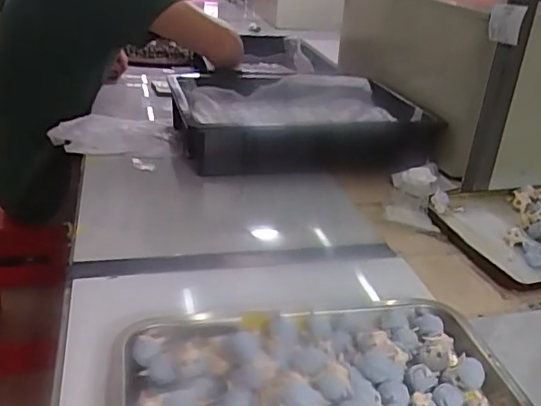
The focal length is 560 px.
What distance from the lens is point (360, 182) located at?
932 mm

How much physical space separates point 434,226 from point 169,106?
85.9 centimetres

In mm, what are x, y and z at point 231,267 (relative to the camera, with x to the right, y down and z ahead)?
(-47, 77, 667)

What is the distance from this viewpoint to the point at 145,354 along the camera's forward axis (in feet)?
1.640

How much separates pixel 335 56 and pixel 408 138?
77.8 cm

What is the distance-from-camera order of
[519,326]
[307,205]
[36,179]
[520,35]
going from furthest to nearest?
[36,179], [307,205], [520,35], [519,326]

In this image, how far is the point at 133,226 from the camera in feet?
3.476

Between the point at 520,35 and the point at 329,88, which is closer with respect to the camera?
the point at 520,35

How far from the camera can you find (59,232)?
1.230m

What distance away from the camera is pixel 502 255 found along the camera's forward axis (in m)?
0.752

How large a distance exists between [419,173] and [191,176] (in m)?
0.374

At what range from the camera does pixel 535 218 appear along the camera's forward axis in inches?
32.29

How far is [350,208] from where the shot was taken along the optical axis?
0.890 metres

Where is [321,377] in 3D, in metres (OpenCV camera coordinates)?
(0.041, 0.138, 0.441)

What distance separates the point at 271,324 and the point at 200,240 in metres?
0.510

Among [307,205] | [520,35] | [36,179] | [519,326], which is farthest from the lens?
[36,179]

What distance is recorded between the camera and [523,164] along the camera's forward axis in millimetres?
1150

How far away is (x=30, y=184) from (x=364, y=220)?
0.709 m

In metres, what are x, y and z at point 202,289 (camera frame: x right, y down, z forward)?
(-0.079, 0.101, 0.654)

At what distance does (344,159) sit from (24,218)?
73.0 centimetres

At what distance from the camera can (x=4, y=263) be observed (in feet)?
4.462

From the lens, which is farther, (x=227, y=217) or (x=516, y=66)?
(x=227, y=217)

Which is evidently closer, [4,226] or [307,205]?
[307,205]
